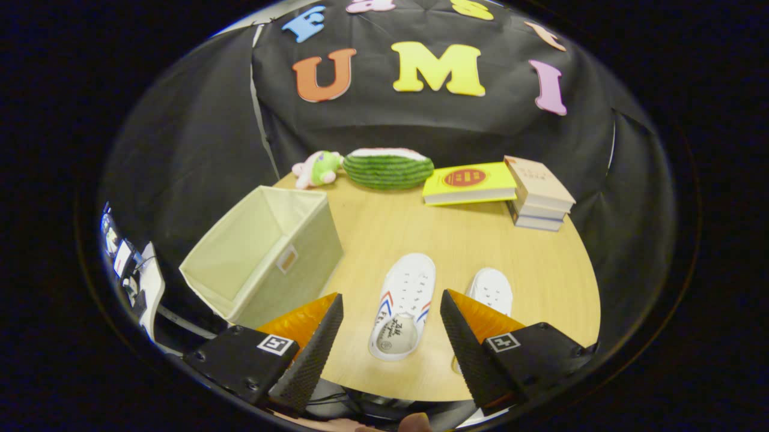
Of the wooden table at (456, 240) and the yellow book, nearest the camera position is the wooden table.
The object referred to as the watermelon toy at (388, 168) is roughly 29.7 centimeters long.
